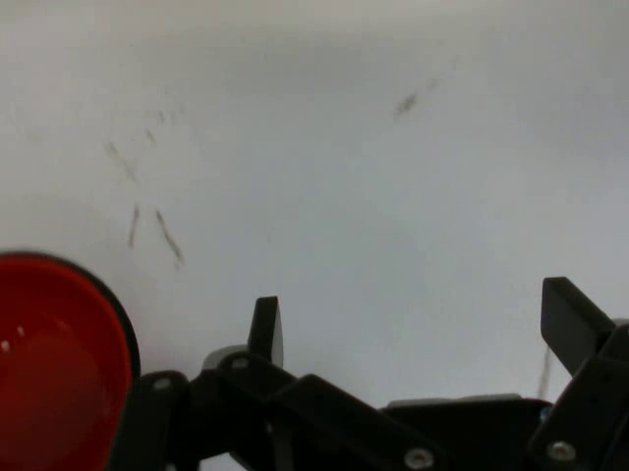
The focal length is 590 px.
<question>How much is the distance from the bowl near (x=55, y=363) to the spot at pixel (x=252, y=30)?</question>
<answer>About 28.9 centimetres.</answer>
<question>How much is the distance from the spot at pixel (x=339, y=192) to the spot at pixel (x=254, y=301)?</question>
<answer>About 10.2 centimetres.</answer>
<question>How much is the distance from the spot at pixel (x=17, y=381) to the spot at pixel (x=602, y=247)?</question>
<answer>About 40.8 centimetres.</answer>
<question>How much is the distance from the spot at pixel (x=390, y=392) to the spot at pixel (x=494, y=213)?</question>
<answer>About 15.1 centimetres.</answer>
